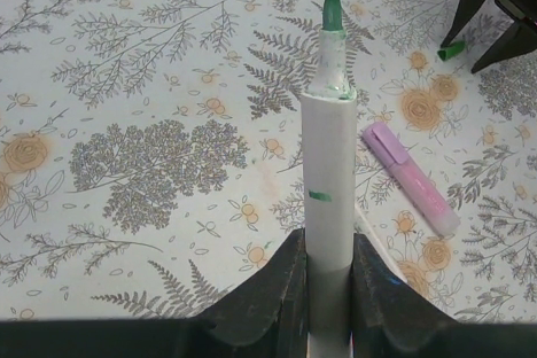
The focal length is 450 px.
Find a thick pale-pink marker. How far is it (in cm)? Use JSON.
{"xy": [387, 148], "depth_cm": 39.4}
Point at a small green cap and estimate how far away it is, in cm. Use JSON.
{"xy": [449, 52], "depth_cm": 46.5}
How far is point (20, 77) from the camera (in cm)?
33.9
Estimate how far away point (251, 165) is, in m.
0.37
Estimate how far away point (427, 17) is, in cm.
47.9
